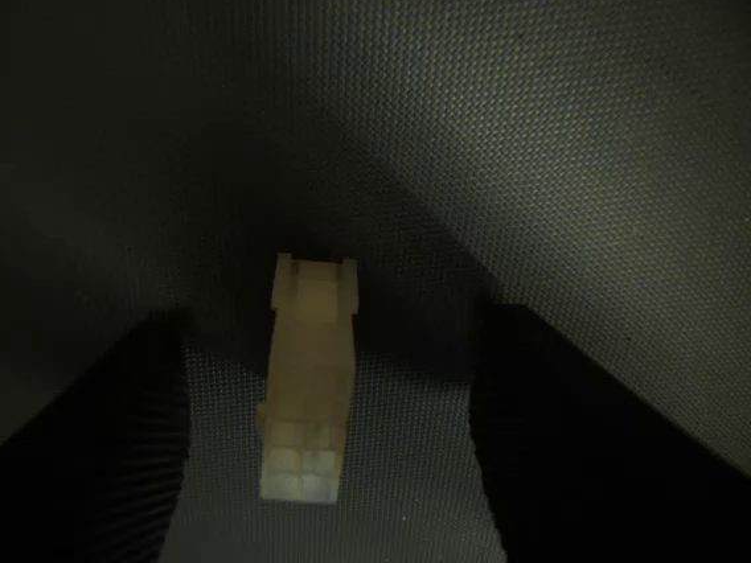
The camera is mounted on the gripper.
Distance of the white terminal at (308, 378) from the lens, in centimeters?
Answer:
11 centimeters
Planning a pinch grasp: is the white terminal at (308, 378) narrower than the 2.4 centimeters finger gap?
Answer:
yes
